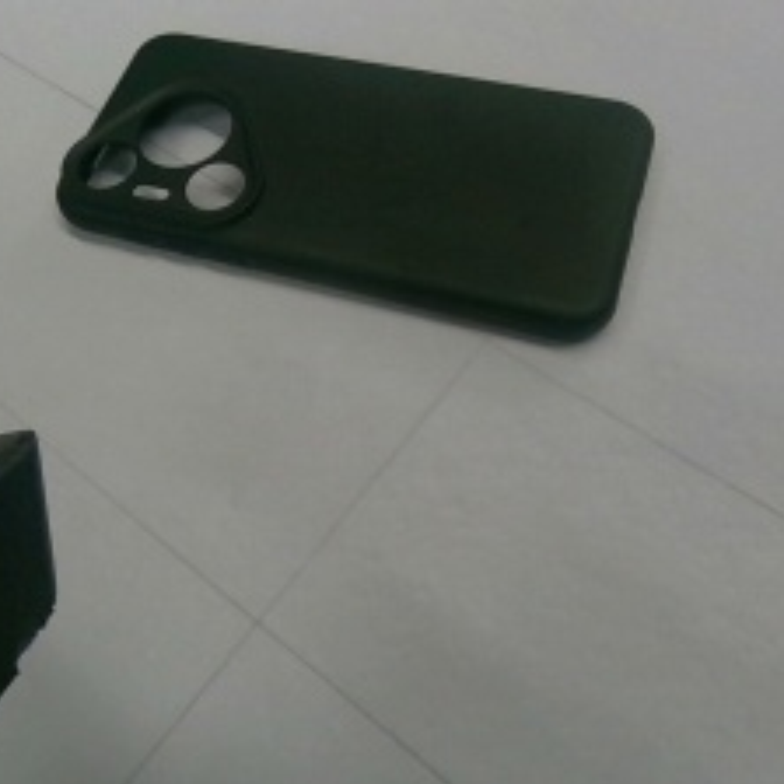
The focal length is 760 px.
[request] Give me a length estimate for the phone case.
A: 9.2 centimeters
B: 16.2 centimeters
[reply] B
